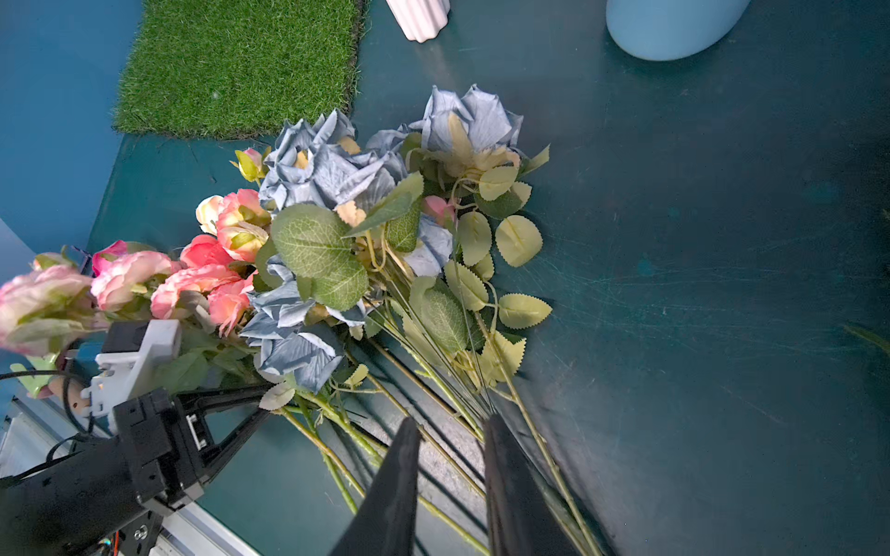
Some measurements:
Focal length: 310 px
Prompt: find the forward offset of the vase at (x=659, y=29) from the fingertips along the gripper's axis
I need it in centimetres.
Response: 21.9

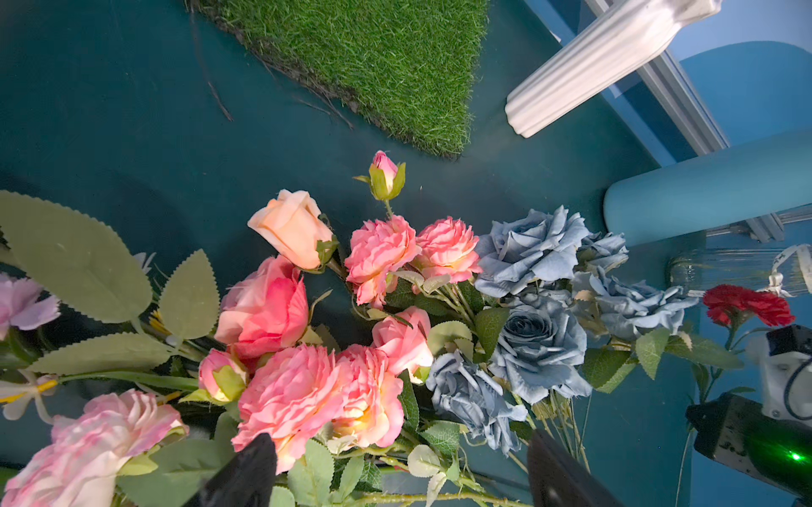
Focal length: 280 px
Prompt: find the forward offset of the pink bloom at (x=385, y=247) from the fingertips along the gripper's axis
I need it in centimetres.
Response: 12.2

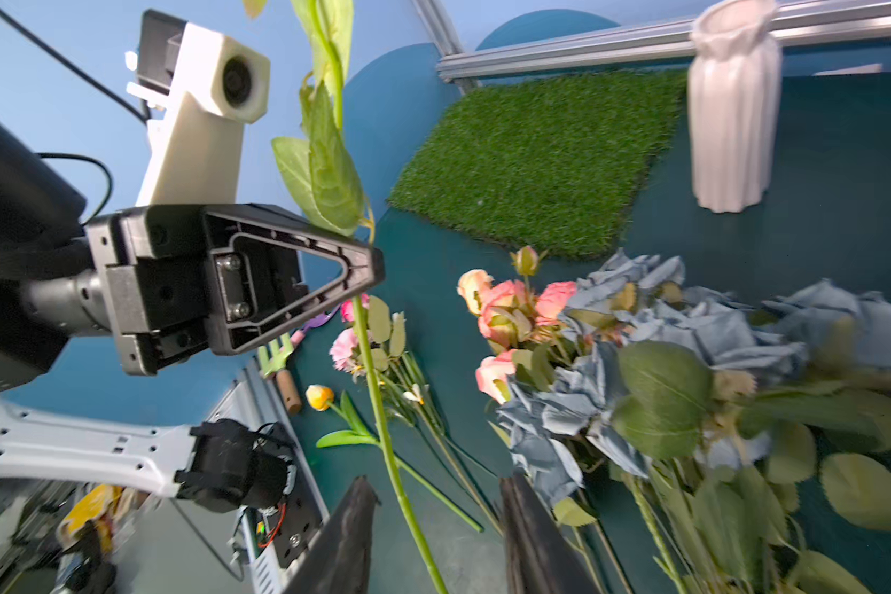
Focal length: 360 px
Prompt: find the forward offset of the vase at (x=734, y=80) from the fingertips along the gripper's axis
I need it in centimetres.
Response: 25.9

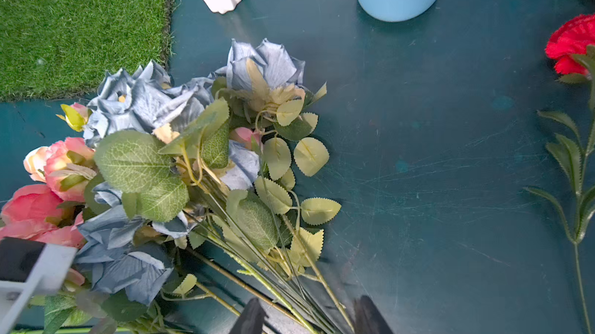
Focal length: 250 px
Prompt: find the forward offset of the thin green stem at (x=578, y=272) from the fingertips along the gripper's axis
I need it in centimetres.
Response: 9.8

